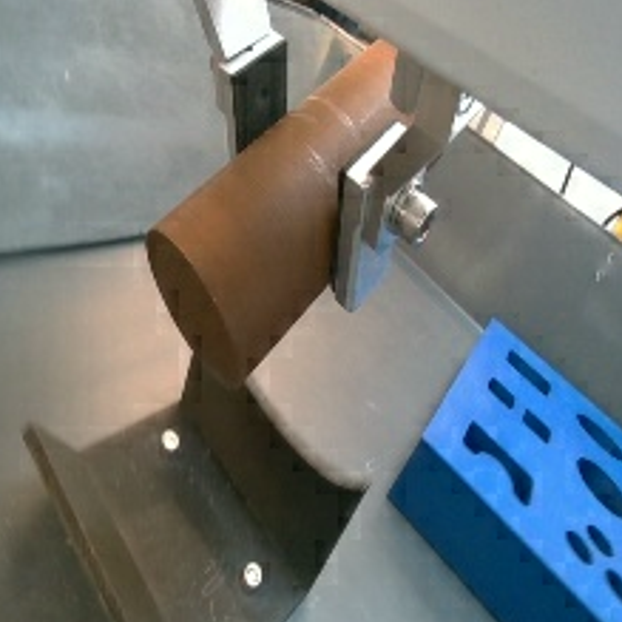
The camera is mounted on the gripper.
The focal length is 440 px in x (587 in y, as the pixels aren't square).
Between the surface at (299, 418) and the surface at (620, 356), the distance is 398 millimeters.
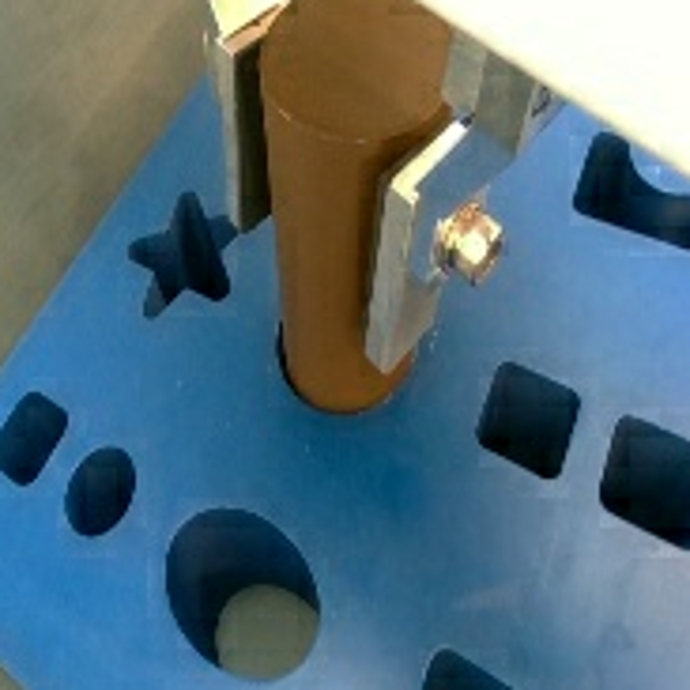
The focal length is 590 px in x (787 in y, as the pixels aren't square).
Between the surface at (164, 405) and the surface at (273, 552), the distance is 48 millimeters.
